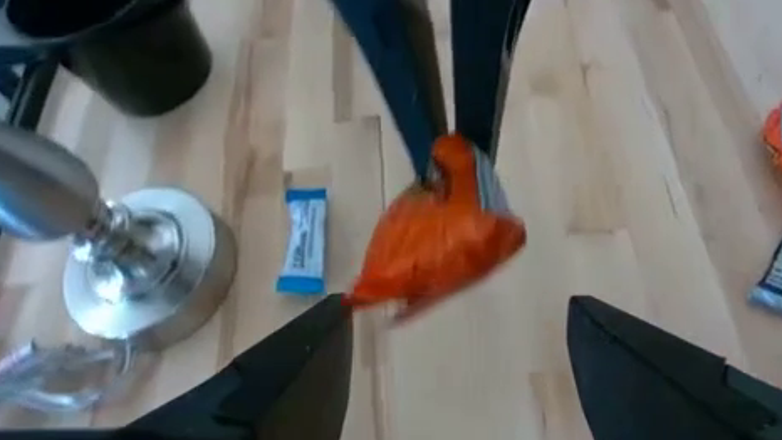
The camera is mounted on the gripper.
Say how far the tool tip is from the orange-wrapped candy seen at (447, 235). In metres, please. ~0.023 m
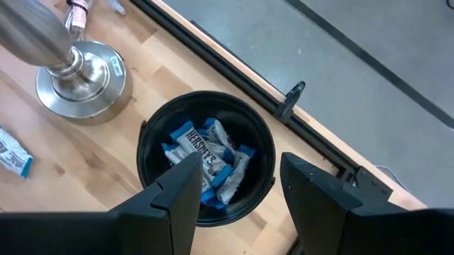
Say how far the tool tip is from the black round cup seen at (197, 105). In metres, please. ~0.197 m
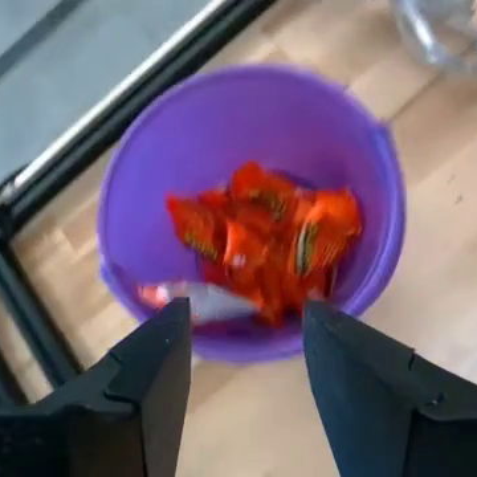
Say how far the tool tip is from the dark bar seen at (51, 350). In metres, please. ~0.260 m
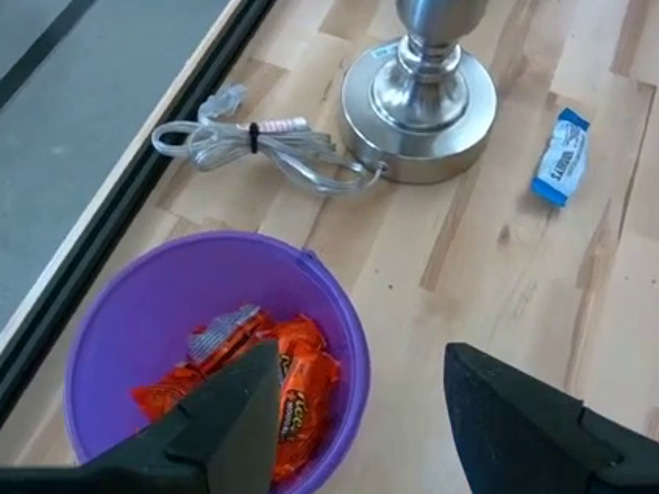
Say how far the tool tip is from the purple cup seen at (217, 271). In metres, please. ~0.202 m
